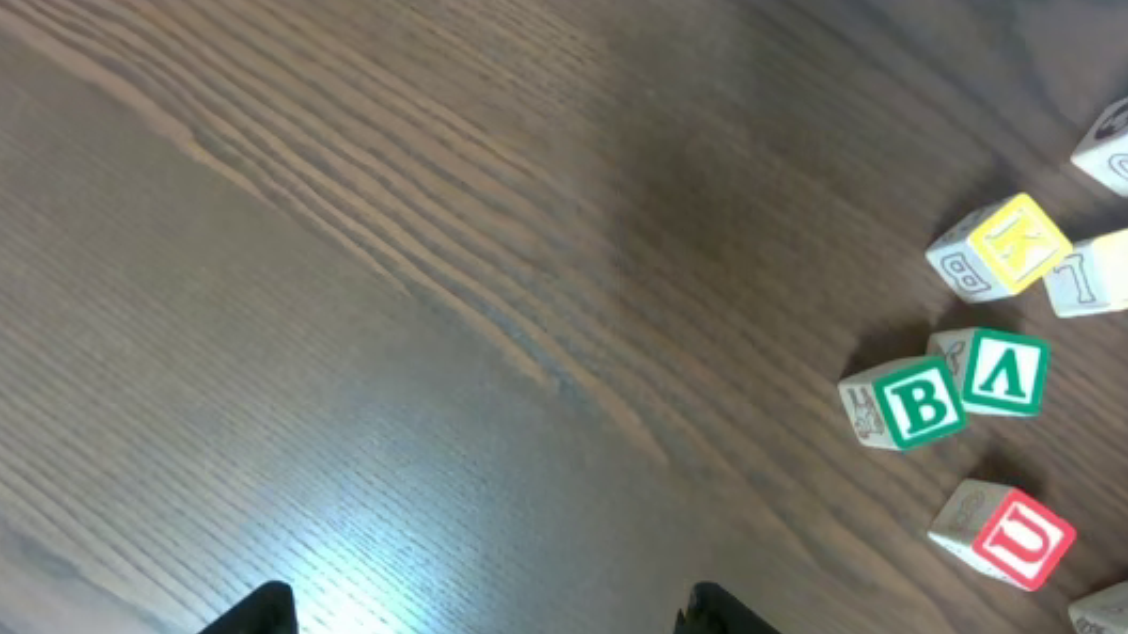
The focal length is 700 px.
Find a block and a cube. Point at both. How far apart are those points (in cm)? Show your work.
Block: at (998, 528), depth ≈ 26.9 cm
Cube: at (898, 398), depth ≈ 27.2 cm
Offset across the image ≈ 6.3 cm
Depth offset = 27.2 - 26.9 = 0.3 cm
Total distance = √(offset across the image² + depth offset²) = √(6.3² + 0.3²) = 6.3 cm
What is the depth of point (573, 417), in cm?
30.8
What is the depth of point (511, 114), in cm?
31.3
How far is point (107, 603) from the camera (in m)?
0.318
